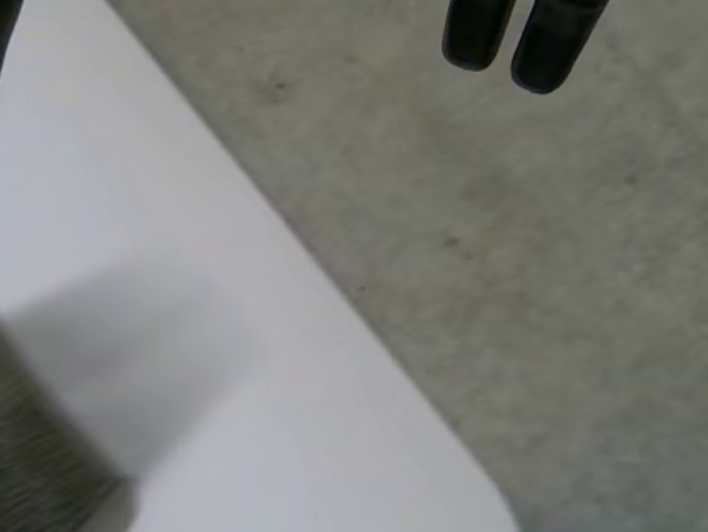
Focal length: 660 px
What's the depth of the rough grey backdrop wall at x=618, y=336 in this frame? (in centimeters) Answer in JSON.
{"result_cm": 56.7}
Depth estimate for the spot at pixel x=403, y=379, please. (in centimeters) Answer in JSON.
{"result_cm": 60.8}
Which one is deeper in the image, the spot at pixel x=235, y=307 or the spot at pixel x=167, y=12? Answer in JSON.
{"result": "spot at pixel x=167, y=12"}
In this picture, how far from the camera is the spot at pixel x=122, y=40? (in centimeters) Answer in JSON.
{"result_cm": 56.3}
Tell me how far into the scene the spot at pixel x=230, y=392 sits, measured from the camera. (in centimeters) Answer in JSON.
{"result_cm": 39.6}
